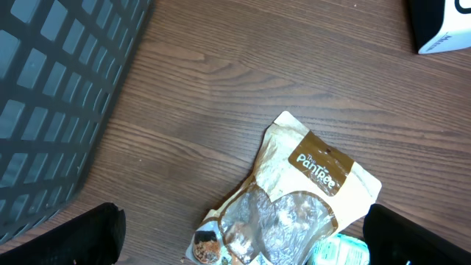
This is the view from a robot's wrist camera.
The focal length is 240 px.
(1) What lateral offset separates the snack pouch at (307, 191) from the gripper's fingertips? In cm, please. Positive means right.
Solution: 8.6
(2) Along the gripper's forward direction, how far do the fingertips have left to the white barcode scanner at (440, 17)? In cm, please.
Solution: 25.8
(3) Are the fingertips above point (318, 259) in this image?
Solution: yes
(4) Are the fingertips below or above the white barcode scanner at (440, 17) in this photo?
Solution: below
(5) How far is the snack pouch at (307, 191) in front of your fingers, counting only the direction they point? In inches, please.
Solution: 6.1
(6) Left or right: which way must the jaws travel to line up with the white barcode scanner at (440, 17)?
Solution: right
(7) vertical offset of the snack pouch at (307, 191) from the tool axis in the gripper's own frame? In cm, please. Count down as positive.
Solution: 11.7
